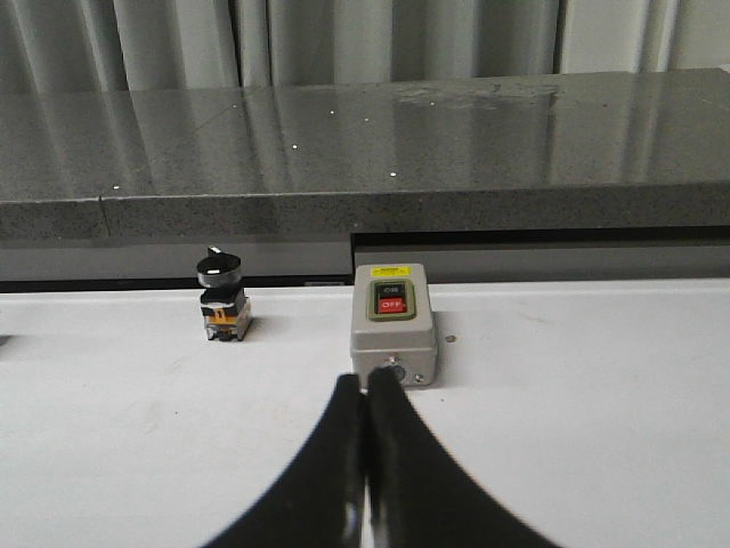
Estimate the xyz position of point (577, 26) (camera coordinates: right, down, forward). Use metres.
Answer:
(0.378, -0.409, 0.991)

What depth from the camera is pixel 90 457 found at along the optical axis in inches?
13.97

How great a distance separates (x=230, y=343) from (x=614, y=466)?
29.1cm

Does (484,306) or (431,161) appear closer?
(484,306)

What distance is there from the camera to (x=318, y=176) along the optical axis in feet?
1.771

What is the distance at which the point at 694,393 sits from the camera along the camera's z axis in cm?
38.2

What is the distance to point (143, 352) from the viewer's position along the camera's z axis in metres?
0.456

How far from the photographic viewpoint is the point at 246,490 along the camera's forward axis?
1.074 feet

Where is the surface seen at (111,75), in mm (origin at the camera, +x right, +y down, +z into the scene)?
(-474, -350, 1075)

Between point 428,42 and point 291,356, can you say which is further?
point 428,42

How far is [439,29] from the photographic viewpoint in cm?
105.8

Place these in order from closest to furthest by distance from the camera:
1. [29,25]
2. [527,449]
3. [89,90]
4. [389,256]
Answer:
[527,449] < [389,256] < [29,25] < [89,90]

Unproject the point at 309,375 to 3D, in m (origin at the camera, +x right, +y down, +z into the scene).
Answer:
(-0.039, 0.085, 0.419)

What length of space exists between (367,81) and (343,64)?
5.8 cm

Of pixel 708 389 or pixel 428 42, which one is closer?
pixel 708 389

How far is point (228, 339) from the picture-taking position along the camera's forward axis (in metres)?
0.462

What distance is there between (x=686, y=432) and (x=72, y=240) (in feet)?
1.709

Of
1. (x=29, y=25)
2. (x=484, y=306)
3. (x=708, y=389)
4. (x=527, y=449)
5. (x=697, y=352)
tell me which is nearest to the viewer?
(x=527, y=449)

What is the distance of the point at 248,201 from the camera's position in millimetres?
500

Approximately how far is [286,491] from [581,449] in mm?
315

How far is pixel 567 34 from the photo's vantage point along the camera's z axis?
1.000 m

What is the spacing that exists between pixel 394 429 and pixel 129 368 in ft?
1.312

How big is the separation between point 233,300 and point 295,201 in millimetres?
108
